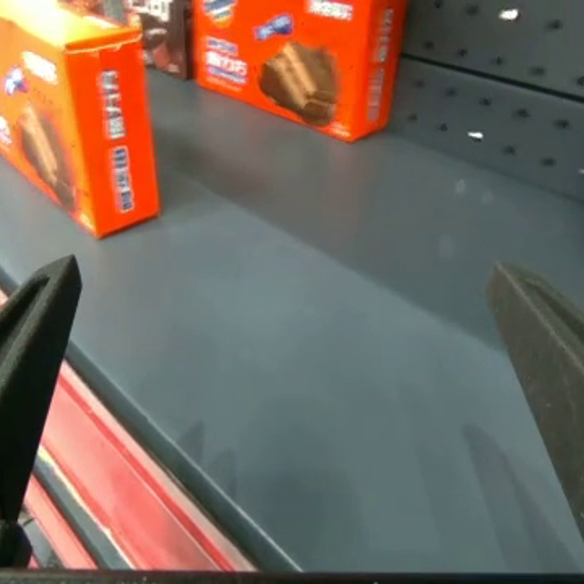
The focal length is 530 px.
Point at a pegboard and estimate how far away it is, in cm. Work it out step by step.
Location: (560, 143)
Opposite edges: (510, 174), (532, 91)
Size in pixels = √((532 − 510)² + (174 − 91)²) = 86 px
True size ≈ 5.6 cm
Distance from the camera = focal length × true size ÷ size in pixels = 530 × 5.6 ÷ 86 = 34.5 cm
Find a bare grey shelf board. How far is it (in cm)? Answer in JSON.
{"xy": [289, 351], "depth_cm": 26.4}
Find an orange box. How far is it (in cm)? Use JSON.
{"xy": [296, 55], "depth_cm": 41.3}
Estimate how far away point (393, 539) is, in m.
0.199
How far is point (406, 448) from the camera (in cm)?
22.7
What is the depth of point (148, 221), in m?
0.339
